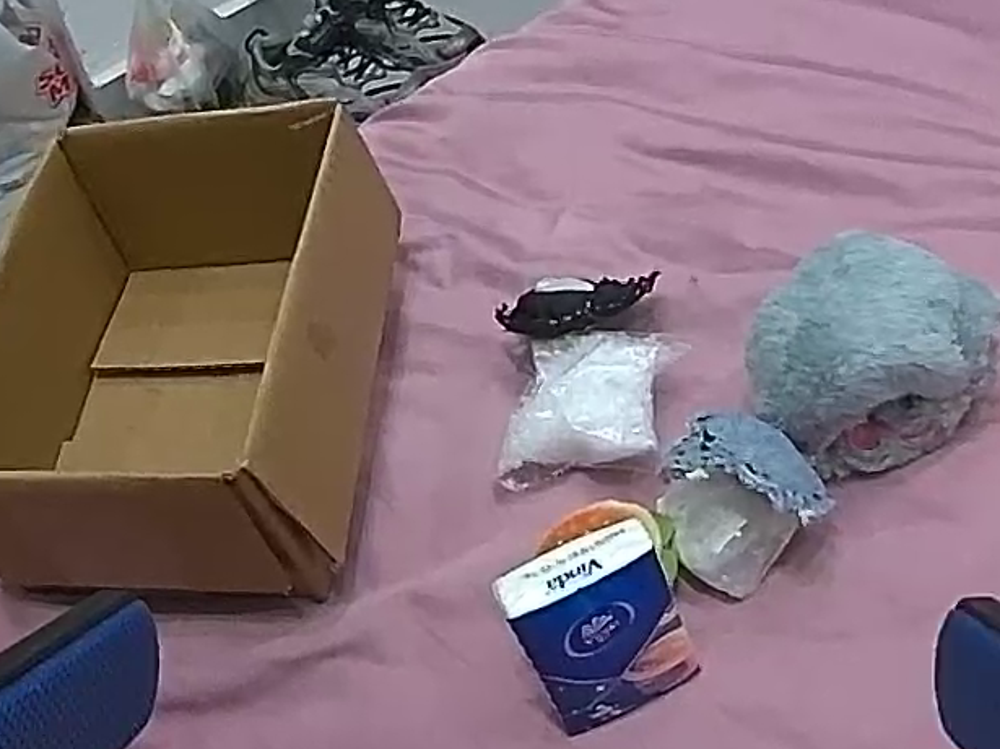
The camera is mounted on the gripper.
Prompt: To push the blue tissue pack away from the fluffy blue plush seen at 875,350, should I put my hand on the right or left side of the blue tissue pack, as seen from the camera?
A) left
B) right
Response: B

Prompt: If a push sent the fluffy blue plush sliding away from the blue tissue pack, which direction would it head from the camera's viewpoint, left or right?
A) left
B) right
Response: B

Prompt: If the cardboard box seen at 152,408 is the target, which direction of camera turn would correct the aim, left or right?
A) right
B) left
Response: B

Prompt: When a scanner sweeps this picture from top to bottom, does it reach the blue tissue pack later than the fluffy blue plush?
A) yes
B) no
Response: A

